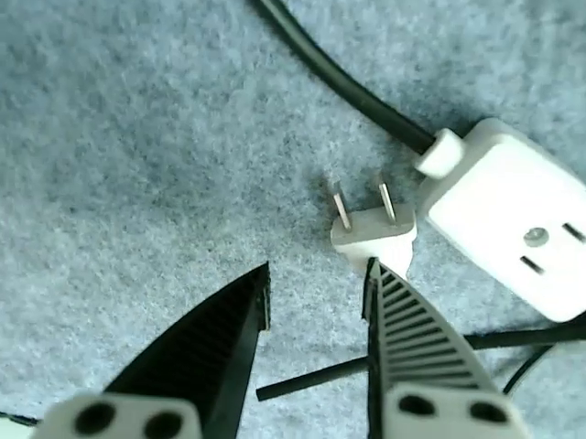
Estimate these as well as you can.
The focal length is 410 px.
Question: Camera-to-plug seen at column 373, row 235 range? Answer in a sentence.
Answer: I'd say 11.7 cm.

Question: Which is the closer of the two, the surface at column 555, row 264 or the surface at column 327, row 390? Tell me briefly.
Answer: The surface at column 555, row 264, it seems.

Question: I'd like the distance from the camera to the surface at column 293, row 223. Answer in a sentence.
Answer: The depth is 12.7 cm.

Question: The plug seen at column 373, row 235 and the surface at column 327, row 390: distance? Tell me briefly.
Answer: ~8.7 cm

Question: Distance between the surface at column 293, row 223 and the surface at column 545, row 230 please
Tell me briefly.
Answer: Roughly 6.6 cm in a straight line.

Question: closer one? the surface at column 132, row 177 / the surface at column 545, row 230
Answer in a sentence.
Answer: It's the surface at column 545, row 230.

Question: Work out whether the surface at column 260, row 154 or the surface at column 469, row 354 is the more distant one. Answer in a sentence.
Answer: The surface at column 260, row 154 is farther.

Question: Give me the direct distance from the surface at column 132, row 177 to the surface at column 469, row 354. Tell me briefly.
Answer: Straight line: 10.2 cm.

